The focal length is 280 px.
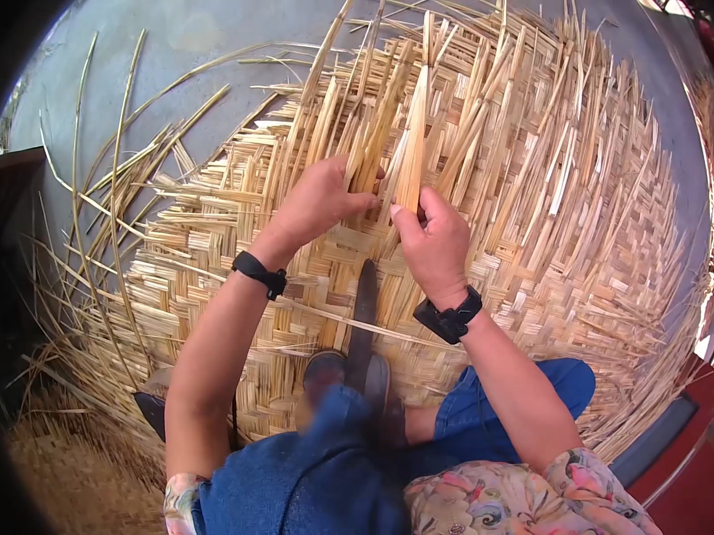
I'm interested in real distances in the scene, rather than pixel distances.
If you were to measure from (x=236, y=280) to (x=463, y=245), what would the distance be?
9.53 inches

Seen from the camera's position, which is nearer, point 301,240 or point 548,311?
point 301,240

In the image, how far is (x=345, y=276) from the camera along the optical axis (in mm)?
399

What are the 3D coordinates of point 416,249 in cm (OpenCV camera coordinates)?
(6.2, -1.9, 28.0)

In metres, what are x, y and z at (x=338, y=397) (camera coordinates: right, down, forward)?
(-0.024, 0.154, 0.300)

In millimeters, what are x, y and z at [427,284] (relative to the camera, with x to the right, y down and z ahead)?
(76, 18, 288)

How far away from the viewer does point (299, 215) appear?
27.3 cm

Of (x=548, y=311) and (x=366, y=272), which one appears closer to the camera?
(x=366, y=272)

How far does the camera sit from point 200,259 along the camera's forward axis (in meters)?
0.378

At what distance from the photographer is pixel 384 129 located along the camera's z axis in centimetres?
28.1

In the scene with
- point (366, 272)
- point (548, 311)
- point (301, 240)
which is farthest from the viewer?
point (548, 311)

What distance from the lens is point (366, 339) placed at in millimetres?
410

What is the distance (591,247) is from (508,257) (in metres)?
0.210

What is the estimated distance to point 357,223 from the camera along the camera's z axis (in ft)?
1.171

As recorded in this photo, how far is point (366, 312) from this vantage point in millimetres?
404

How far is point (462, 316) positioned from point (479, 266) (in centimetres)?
16.0

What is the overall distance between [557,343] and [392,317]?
39.5 cm

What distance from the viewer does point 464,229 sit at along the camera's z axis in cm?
28.3

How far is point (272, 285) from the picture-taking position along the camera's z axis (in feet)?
0.927

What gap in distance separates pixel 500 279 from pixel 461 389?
0.707 feet

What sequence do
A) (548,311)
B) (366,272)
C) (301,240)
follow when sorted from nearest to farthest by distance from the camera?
(301,240) < (366,272) < (548,311)

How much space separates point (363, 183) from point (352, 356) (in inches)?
10.24
